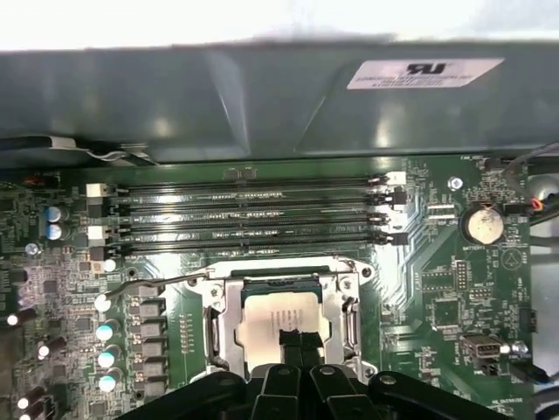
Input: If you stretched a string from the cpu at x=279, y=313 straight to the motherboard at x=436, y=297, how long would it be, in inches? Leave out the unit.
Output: 3.6
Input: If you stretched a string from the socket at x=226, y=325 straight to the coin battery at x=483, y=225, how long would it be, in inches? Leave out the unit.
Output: 5.9
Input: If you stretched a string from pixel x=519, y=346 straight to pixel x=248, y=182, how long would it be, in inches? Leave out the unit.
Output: 7.1
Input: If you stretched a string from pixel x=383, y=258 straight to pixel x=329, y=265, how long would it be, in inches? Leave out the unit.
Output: 1.2
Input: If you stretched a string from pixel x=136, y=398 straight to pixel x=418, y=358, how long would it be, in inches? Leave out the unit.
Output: 6.3
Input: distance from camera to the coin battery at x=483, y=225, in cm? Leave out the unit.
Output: 18.9
